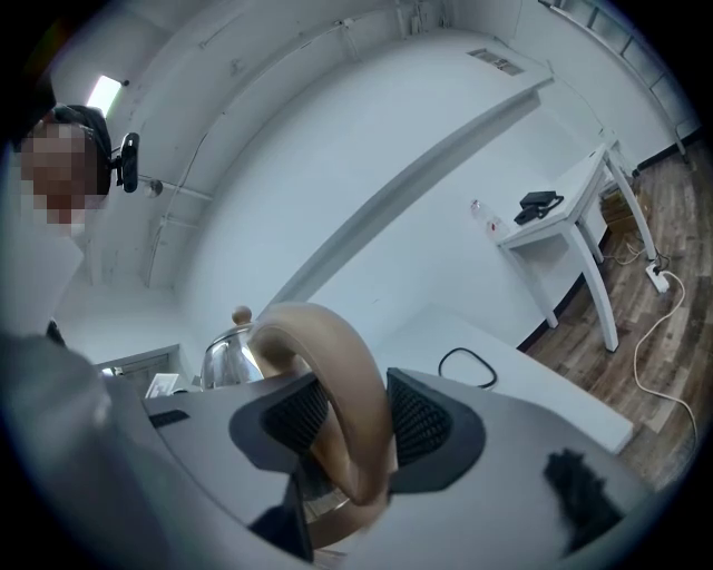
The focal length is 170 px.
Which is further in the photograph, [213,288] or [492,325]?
[213,288]

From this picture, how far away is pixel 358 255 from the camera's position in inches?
45.26

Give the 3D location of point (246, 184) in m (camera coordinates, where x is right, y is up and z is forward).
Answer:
(-1.035, 0.931, 1.267)

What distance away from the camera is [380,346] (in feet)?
3.248

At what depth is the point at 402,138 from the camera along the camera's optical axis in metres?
0.895

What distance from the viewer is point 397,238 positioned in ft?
3.535

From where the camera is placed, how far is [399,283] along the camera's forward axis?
3.551 ft

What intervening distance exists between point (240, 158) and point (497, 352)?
234.2 cm

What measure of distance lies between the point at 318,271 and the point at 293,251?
231 mm

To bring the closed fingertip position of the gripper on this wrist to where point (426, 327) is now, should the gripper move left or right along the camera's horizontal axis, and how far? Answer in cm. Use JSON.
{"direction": "right", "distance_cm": 30.5}

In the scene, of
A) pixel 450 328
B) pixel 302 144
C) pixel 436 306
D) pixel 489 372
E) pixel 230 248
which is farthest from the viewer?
pixel 230 248

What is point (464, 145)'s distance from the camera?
91.3 cm

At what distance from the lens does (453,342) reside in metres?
0.408

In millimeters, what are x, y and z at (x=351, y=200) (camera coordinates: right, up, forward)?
(-40, 524, 997)

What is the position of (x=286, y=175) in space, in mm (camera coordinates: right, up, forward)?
(-561, 860, 1139)

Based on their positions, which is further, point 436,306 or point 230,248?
point 230,248

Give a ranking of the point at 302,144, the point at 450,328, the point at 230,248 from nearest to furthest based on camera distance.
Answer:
1. the point at 450,328
2. the point at 302,144
3. the point at 230,248

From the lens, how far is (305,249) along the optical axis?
1094 millimetres

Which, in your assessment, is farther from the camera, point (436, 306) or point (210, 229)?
point (210, 229)

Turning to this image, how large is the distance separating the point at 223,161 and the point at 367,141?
5.067 feet

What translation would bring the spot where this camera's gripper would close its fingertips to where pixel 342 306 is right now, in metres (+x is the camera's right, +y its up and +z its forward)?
(-0.102, -0.112, 1.086)

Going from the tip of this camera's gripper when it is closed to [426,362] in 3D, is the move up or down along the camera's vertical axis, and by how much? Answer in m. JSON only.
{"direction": "down", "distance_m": 0.170}

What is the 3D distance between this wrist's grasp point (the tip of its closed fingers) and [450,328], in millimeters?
507

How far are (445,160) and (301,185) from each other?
105.7 cm

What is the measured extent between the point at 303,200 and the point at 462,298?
1.271 m

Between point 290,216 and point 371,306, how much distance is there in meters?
0.873

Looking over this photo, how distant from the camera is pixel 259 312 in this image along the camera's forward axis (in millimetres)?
1232
